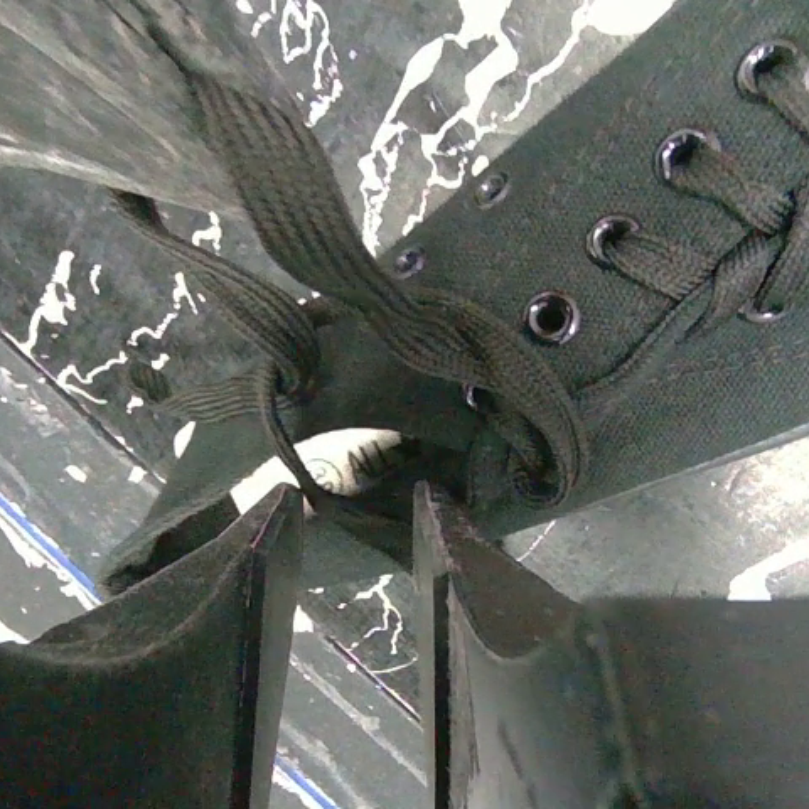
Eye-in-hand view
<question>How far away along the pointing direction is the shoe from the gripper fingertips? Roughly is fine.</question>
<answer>9 millimetres</answer>
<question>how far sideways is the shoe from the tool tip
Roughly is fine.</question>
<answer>right by 68 millimetres</answer>
